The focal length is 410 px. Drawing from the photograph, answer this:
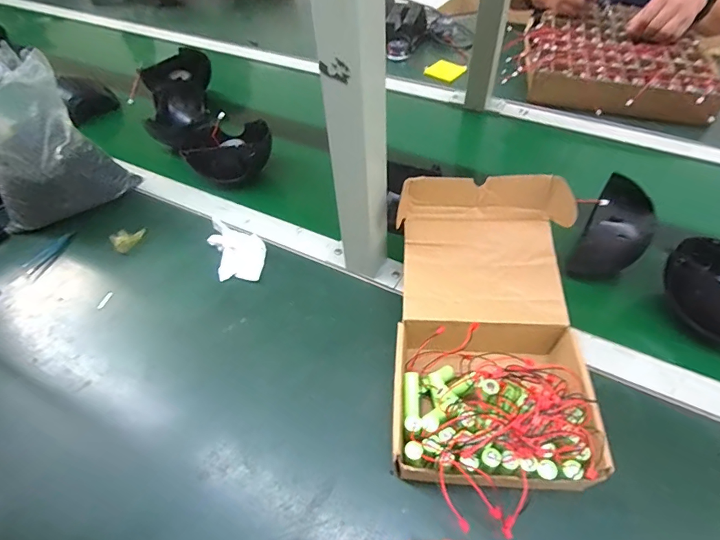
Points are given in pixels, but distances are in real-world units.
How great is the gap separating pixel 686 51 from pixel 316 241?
797mm

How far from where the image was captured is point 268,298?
49.6 centimetres

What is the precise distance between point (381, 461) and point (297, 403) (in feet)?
0.332

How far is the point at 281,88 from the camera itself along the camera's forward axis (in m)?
1.351

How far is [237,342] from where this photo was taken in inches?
18.07

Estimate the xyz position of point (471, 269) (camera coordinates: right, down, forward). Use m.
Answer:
(0.119, -0.001, 0.430)

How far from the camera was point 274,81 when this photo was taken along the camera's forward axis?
4.323 feet

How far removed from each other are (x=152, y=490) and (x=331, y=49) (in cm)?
40.5

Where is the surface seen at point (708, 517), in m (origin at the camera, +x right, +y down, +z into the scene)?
(0.289, 0.205, 0.328)

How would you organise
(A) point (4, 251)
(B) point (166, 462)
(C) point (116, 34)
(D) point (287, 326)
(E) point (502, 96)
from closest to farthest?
(B) point (166, 462), (D) point (287, 326), (A) point (4, 251), (E) point (502, 96), (C) point (116, 34)

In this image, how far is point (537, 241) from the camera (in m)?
0.435

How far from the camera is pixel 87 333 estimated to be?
1.574 ft

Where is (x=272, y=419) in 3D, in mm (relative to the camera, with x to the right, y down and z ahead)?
(-85, 147, 402)

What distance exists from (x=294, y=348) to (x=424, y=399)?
15.3 centimetres

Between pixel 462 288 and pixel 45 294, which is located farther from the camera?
pixel 45 294

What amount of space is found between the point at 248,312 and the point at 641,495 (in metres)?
0.428

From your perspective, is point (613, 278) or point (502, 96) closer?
point (613, 278)

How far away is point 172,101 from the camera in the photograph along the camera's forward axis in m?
0.714

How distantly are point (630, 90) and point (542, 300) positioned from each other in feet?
1.614

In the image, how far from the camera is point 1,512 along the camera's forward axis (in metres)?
0.361

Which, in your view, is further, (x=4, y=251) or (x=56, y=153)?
(x=4, y=251)

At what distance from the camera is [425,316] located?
405mm

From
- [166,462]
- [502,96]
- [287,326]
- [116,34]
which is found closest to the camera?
[166,462]
